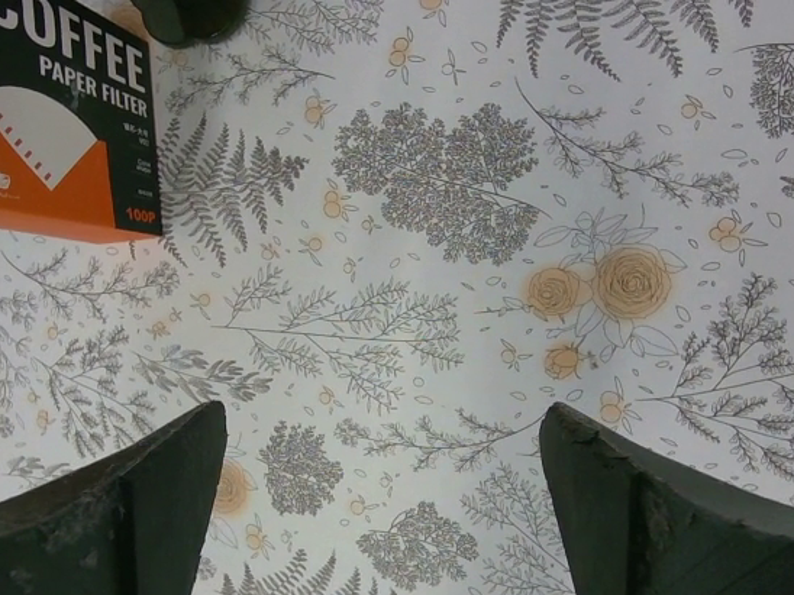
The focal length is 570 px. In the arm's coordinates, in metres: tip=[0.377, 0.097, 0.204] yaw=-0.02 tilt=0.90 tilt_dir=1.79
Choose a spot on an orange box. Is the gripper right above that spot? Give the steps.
Orange box: at (41, 129)
Spot straight below the gripper: (476, 370)
Offset right in the image ~ -0.218 m
Offset up in the image ~ 0.134 m
Image right, in the arm's axes = (cos(yaw), sin(yaw)) = (cos(-0.02), sin(-0.02)) = (1.000, -0.020)
Image up, in the arm's axes = (-sin(yaw), cos(yaw)) = (0.020, 1.000)
Move = offset right * image right + offset up * image up = -0.218 * (1.000, -0.020) + 0.134 * (0.020, 1.000) = (-0.215, 0.138) m
Goal = tip + move = (0.377, 0.097) + (-0.215, 0.138) = (0.162, 0.235) m
Length of the move = sqrt((-0.215)**2 + 0.138**2) = 0.255 m
Lined up (within 0.02 m)? 0.255 >= 0.02, so no
